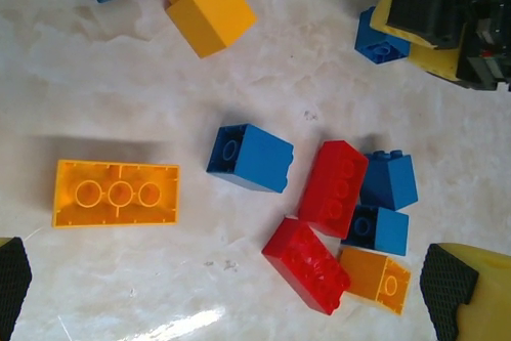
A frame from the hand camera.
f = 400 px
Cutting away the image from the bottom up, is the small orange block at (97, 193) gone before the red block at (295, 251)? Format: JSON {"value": "no"}
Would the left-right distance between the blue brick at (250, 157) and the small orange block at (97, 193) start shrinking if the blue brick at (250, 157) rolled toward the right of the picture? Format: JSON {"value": "no"}
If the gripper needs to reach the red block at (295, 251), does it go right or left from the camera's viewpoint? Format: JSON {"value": "right"}
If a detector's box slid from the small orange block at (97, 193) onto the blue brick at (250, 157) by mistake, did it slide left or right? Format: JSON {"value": "right"}
